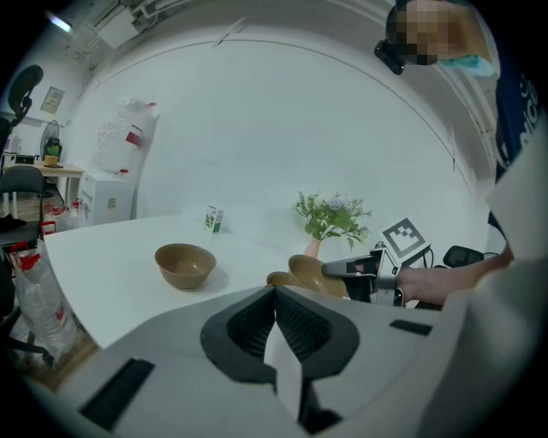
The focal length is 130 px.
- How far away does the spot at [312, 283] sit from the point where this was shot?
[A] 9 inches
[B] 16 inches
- A
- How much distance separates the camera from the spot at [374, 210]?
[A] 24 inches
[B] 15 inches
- A
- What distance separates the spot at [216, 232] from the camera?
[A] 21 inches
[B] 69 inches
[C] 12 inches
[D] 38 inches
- A
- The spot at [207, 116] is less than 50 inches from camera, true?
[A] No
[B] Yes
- B
